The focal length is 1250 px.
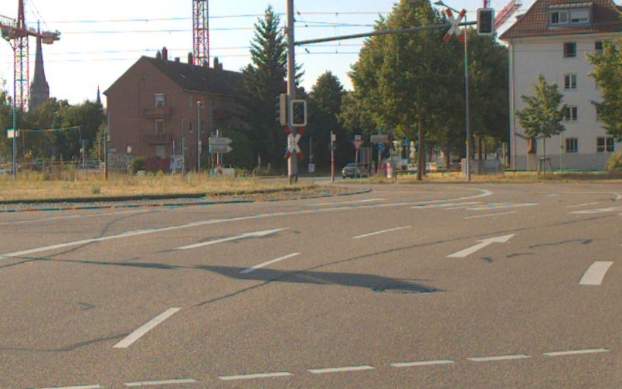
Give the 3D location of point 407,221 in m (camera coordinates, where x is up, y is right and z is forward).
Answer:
(-0.53, 1.96, 26.04)

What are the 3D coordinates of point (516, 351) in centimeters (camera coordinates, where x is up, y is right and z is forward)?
(-119, 162, 1023)

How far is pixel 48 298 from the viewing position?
13262mm

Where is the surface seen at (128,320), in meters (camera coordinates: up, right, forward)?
(-1.13, -1.71, 11.66)

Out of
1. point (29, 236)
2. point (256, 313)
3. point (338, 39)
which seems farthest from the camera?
point (338, 39)

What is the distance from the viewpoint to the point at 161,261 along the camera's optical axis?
17.9 metres

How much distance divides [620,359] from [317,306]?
3.75m

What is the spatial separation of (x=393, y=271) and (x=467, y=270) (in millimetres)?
980

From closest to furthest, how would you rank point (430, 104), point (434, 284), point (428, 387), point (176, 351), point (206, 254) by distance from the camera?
point (428, 387), point (176, 351), point (434, 284), point (206, 254), point (430, 104)

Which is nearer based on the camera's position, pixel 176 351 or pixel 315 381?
pixel 315 381

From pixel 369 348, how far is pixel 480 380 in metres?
1.45

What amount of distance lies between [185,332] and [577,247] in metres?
10.6

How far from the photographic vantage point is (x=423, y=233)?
74.8ft

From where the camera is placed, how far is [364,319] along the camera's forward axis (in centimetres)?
1181

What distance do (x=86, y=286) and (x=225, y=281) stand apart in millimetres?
1701

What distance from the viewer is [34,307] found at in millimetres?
12428

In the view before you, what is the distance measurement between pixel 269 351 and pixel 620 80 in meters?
59.5

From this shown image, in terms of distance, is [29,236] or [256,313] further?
[29,236]

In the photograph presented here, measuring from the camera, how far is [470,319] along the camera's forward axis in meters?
11.9

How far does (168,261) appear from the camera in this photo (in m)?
17.9

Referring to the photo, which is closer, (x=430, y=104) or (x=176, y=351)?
(x=176, y=351)

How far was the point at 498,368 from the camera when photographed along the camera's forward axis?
947 cm

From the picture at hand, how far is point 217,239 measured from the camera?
850 inches
